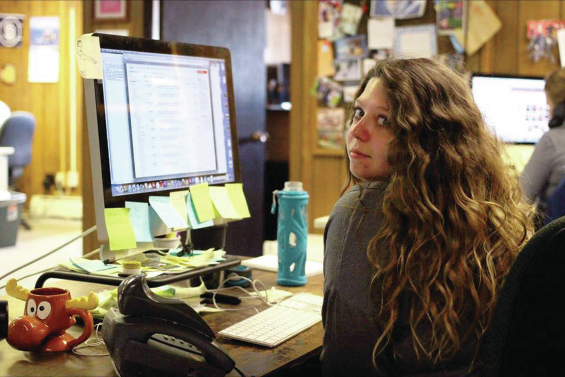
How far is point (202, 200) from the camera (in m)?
1.522
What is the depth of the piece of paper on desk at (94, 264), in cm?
138.0
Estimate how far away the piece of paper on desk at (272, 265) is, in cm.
181.2
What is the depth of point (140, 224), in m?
1.361
